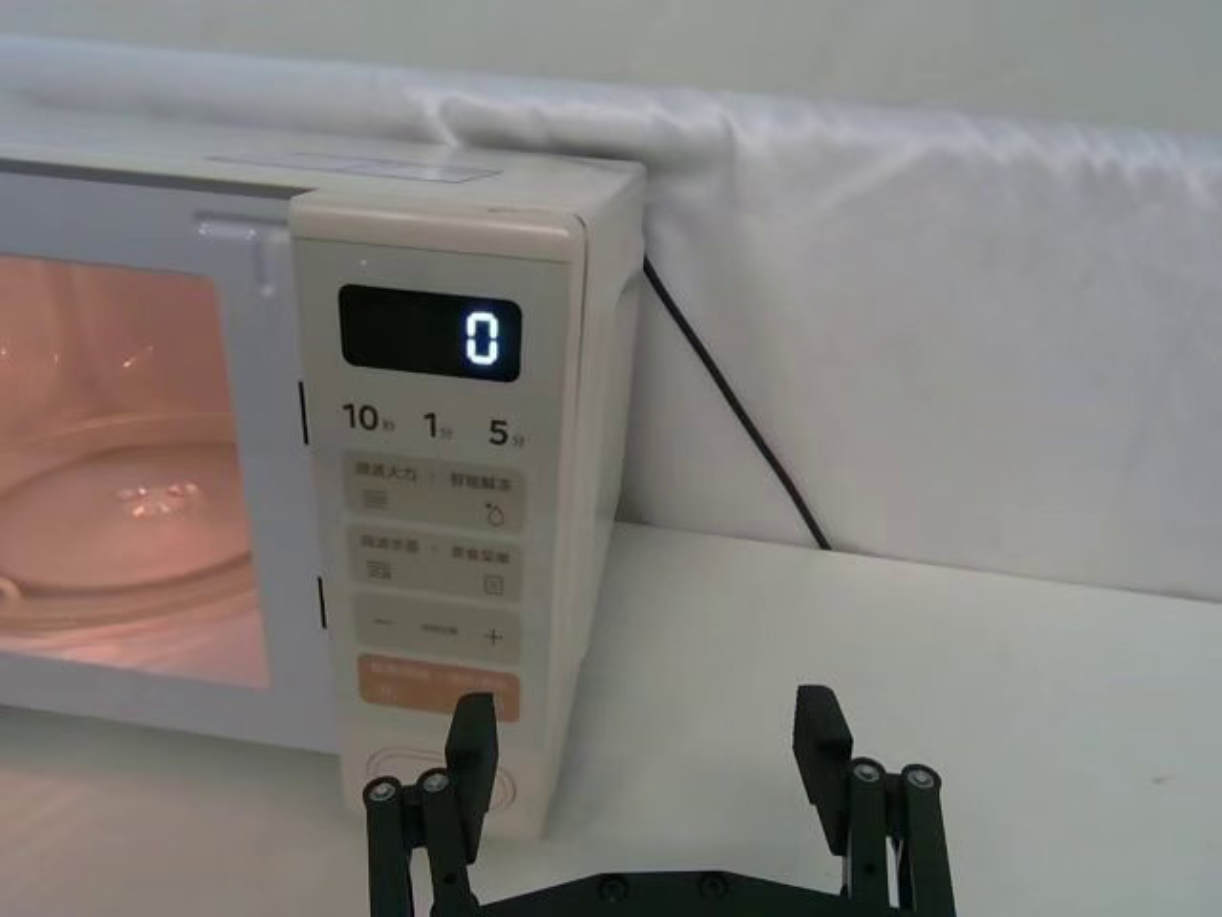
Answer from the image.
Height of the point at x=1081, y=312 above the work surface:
200 mm
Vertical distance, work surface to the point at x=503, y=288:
240 mm
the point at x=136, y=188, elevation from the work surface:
257 mm
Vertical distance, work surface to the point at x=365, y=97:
280 mm
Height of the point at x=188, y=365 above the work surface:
92 mm
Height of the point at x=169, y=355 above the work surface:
97 mm
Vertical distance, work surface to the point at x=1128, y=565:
27 mm
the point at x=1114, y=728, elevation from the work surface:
0 mm
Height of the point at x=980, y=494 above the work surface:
66 mm
